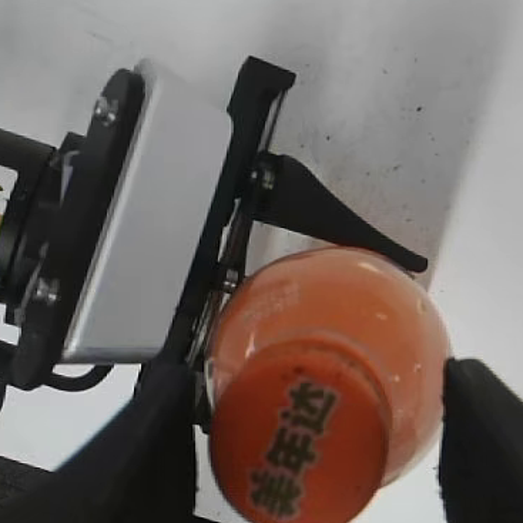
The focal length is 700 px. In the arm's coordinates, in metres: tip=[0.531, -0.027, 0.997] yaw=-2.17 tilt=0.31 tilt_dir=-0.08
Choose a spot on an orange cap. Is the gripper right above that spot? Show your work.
Orange cap: pixel (287, 490)
Spot straight below the gripper: (379, 253)
Offset right in the image: about -0.006 m
Offset up in the image: about -0.011 m
Image right, in the arm's axes = (cos(yaw), sin(yaw)) = (cos(-2.17), sin(-2.17)) = (-0.564, -0.826)
Image up, in the arm's axes = (-sin(yaw), cos(yaw)) = (0.826, -0.564)
Move = offset right * image right + offset up * image up = -0.006 * (-0.564, -0.826) + (-0.011) * (0.826, -0.564) = (-0.006, 0.011) m
Target = tip + move = (0.531, -0.027) + (-0.006, 0.011) = (0.525, -0.016) m
Distance to move = sqrt((-0.006)^2 + 0.011^2) = 0.013 m
Lined up (within 0.02 m)? 0.013 < 0.02, so yes
